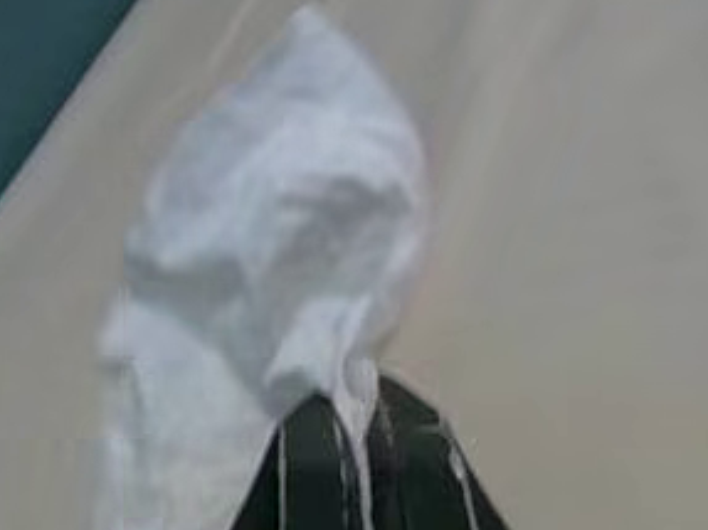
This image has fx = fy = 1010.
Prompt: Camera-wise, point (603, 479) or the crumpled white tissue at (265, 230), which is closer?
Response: the crumpled white tissue at (265, 230)

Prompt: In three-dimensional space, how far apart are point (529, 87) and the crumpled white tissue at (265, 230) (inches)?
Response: about 10.0 inches

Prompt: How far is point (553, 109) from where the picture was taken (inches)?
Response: about 13.5 inches

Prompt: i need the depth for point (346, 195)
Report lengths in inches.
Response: about 4.5 inches

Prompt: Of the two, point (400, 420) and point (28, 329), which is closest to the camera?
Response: point (400, 420)

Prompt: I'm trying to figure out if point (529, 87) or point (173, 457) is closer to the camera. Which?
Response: point (173, 457)

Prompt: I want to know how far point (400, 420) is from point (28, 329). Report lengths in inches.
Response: about 11.5 inches

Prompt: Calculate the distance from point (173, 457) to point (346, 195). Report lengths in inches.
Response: about 1.4 inches

